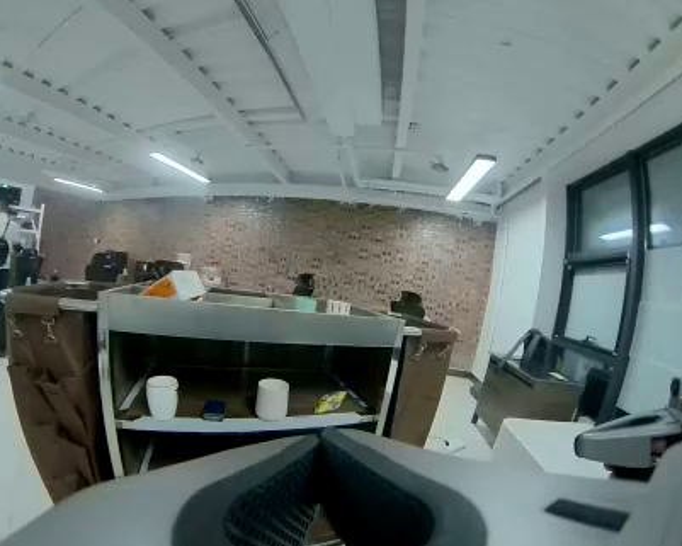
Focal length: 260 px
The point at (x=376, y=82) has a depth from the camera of 160.5 centimetres.
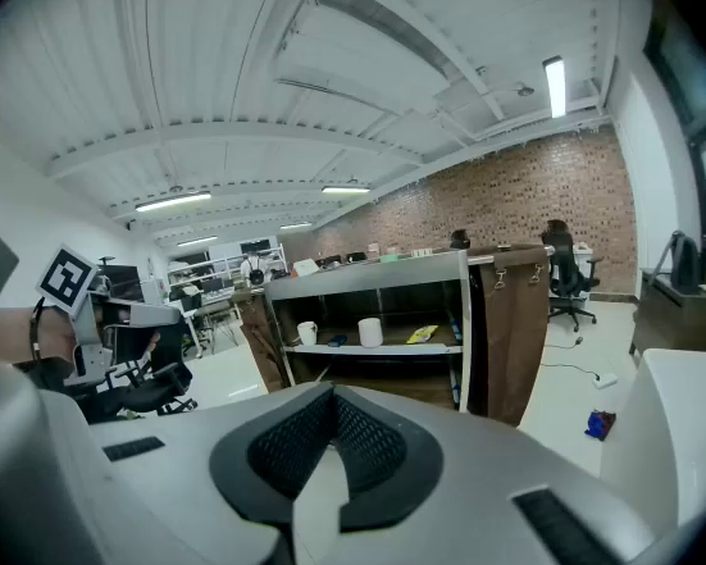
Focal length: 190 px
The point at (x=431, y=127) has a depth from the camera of 245.2 centimetres.
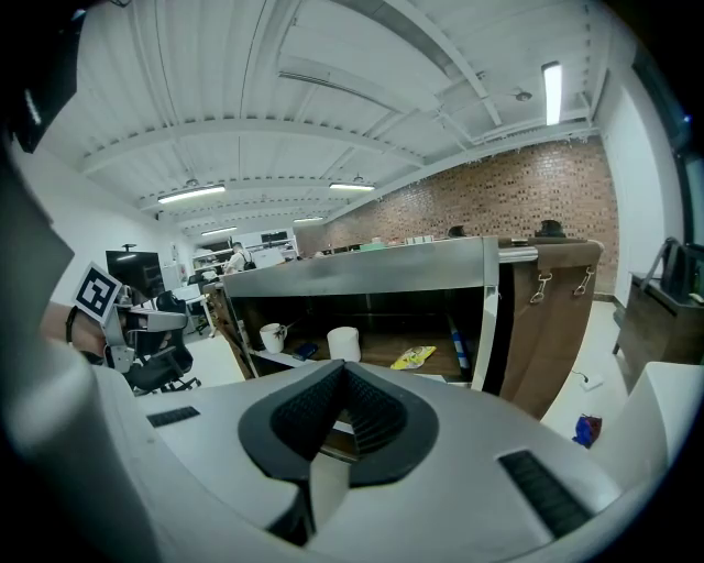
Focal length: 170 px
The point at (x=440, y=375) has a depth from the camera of 33.1 centimetres.
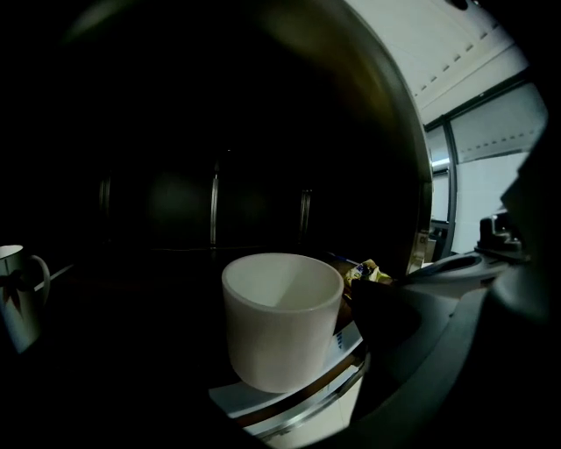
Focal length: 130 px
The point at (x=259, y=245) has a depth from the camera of 47.1 centimetres.
